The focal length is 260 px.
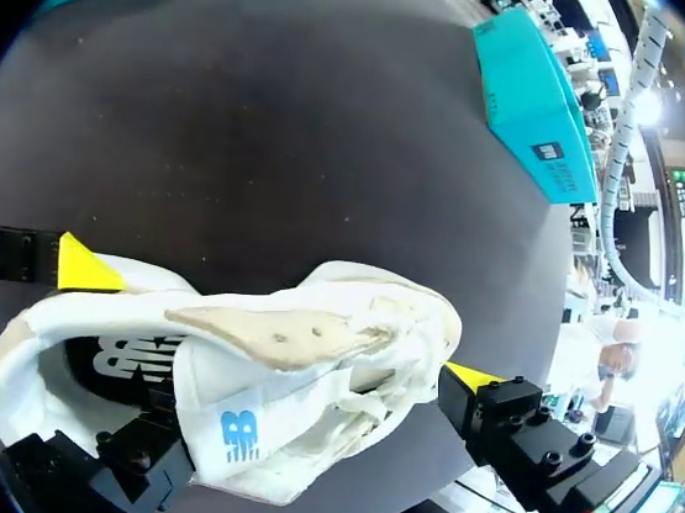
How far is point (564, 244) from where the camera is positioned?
22.78 inches

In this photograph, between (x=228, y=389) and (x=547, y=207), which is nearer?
(x=228, y=389)

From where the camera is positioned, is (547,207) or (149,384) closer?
(149,384)

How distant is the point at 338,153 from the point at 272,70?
92 millimetres

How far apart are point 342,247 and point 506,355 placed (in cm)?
38.3

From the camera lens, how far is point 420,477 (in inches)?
10.93

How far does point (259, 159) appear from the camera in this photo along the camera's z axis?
0.166 m

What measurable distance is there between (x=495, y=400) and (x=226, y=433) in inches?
3.35

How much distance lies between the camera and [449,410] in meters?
0.086

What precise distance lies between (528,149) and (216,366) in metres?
0.491

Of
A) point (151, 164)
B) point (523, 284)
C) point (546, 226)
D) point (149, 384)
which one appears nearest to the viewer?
point (149, 384)

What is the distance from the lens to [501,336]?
0.349m

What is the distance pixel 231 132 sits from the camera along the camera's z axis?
0.154m

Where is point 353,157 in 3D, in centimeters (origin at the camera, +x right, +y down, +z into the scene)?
(0.9, -8.2, 20.2)

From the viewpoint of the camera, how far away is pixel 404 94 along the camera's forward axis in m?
0.231

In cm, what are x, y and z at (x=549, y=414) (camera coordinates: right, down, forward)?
(6.1, 4.5, 4.7)

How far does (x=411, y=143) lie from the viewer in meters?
0.235
